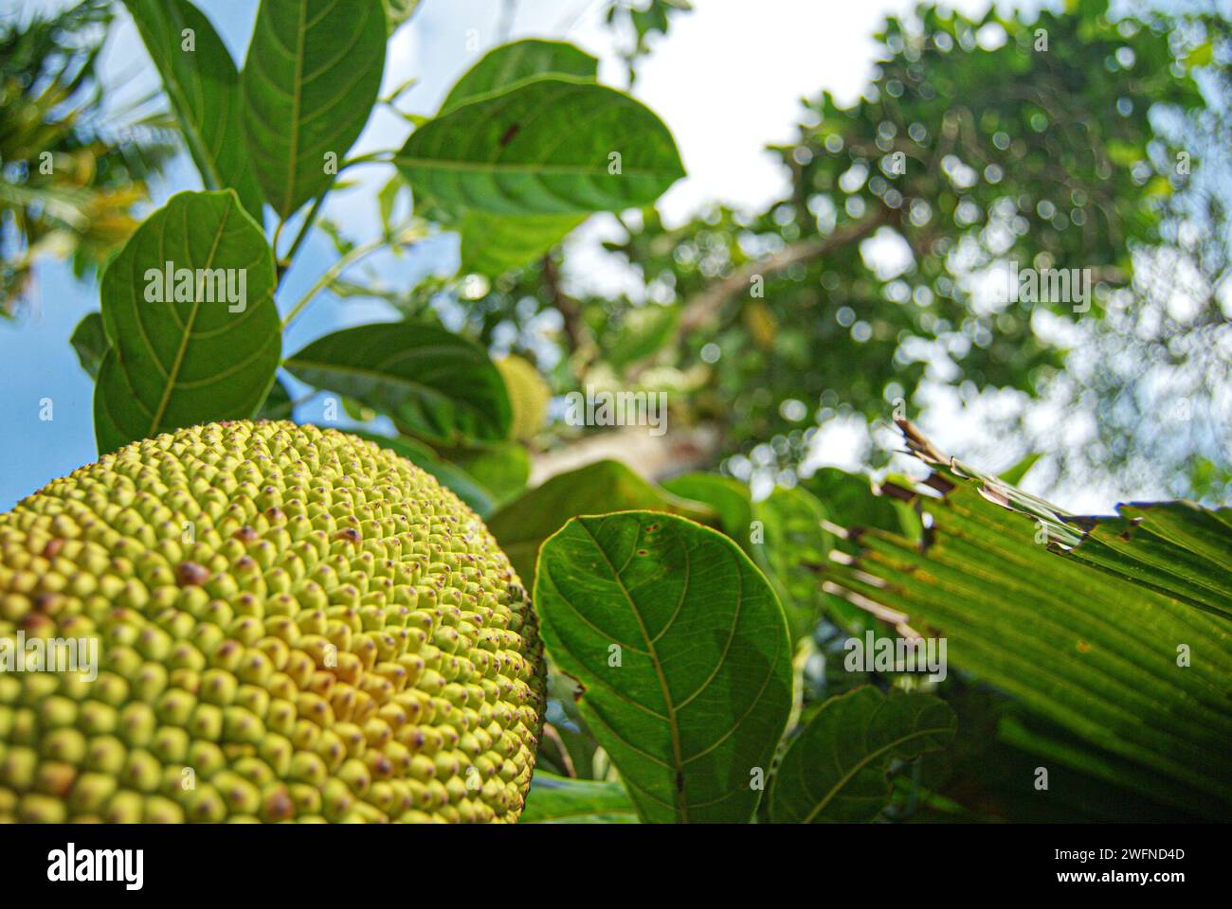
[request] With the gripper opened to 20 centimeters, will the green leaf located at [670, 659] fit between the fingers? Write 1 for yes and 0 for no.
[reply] 1
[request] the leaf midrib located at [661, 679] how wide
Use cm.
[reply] 0.2
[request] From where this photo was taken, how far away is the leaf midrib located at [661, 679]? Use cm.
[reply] 35.2
